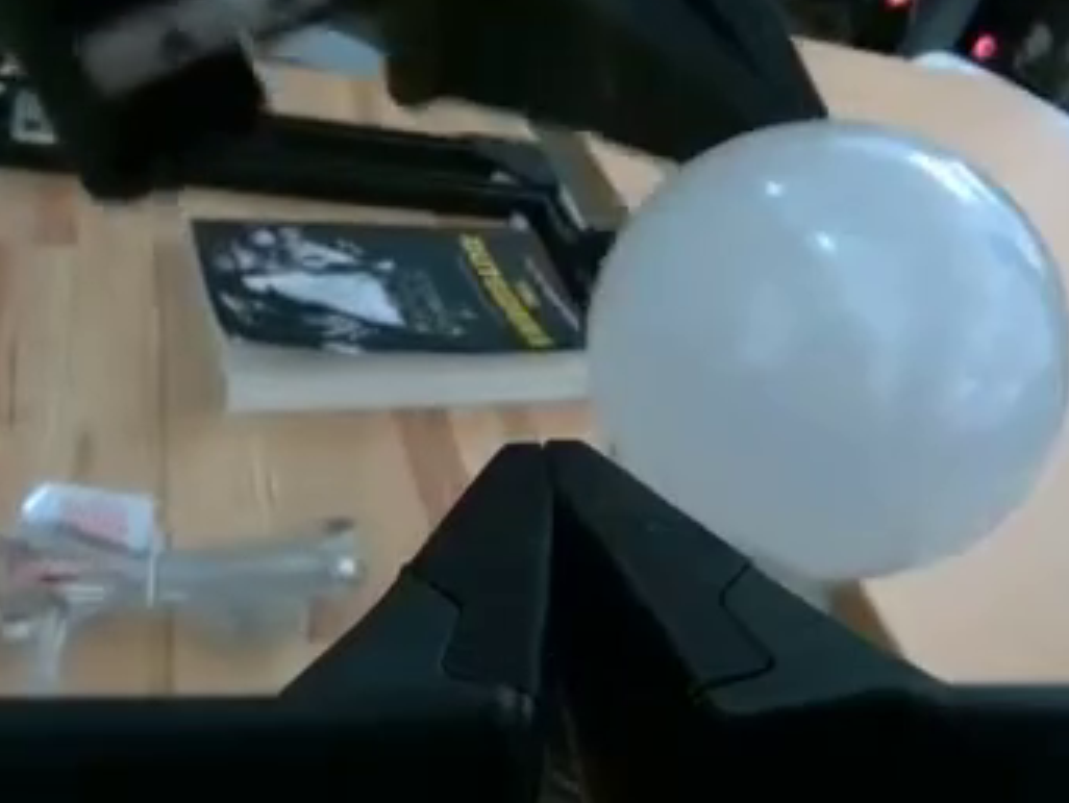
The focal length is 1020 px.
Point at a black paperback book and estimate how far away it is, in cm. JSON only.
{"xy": [348, 289], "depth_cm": 53.9}
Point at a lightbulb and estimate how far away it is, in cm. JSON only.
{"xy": [829, 307], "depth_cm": 12.6}
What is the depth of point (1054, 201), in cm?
99.0
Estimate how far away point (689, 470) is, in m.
0.132
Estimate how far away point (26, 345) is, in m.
0.469
